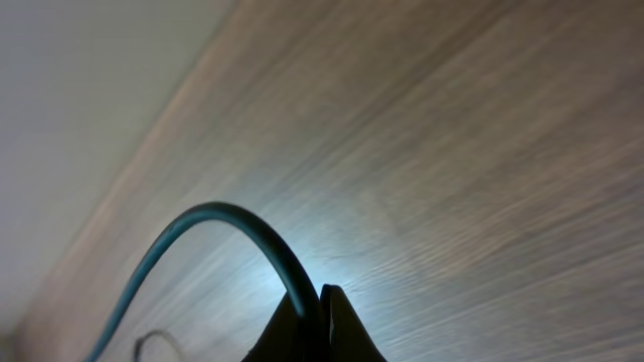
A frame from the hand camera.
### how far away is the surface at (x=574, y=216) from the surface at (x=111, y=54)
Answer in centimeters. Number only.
47.3

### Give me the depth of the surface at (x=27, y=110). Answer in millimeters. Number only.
387

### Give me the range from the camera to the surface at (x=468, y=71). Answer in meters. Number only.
0.247

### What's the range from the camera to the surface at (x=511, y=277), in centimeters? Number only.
22.8

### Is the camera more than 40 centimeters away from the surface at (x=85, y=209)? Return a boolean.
true

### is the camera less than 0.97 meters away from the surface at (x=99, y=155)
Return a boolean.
true

